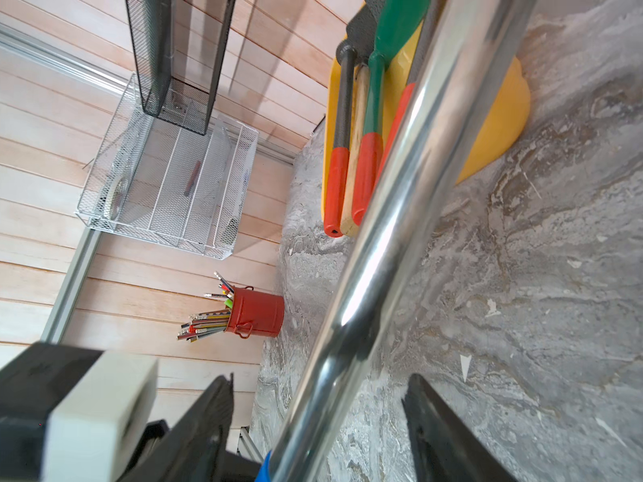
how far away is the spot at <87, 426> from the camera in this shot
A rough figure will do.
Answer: 8 cm, roughly.
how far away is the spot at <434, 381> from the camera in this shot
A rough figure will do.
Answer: 25 cm, roughly.
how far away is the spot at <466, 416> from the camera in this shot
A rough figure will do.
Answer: 22 cm, roughly.
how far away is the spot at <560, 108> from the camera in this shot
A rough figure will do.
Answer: 21 cm, roughly.
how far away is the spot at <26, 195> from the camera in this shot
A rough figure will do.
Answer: 59 cm, roughly.
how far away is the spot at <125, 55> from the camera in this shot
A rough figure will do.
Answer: 65 cm, roughly.
